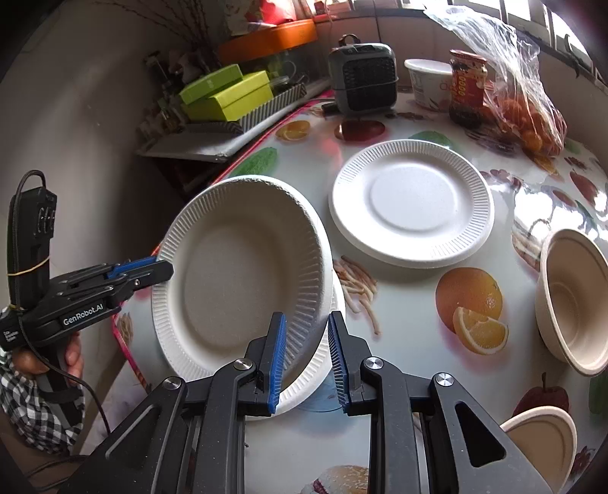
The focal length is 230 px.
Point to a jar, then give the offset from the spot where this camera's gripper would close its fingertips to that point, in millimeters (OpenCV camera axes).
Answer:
[466, 91], offset (256, -300, 101)

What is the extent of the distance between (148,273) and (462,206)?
0.983 ft

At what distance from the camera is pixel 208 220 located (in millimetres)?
188

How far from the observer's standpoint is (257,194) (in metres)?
0.172

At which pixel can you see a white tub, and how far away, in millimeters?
(429,82), 280 millimeters

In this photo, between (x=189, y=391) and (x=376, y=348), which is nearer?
(x=189, y=391)

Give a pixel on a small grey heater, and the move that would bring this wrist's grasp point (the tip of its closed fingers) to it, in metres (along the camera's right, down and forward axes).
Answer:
[363,84], offset (0.096, -0.318, 0.164)

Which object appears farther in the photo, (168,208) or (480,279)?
(168,208)

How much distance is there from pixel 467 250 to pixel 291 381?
0.559 feet

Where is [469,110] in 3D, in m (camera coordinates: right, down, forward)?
(0.272, -0.243, 0.253)

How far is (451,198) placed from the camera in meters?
0.204

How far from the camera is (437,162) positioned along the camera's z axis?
8.91 inches

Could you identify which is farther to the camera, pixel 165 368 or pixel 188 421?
pixel 165 368

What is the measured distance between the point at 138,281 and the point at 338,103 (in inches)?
15.44

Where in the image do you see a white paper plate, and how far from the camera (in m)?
[243, 274], 0.168 m

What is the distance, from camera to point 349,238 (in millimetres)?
209

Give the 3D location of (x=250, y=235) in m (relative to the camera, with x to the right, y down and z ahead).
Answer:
(-0.040, -0.017, 0.174)

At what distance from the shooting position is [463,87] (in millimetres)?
227

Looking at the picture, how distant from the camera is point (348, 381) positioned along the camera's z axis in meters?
0.072

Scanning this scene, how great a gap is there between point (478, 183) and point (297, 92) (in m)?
0.492

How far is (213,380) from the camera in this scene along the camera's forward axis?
0.068 meters
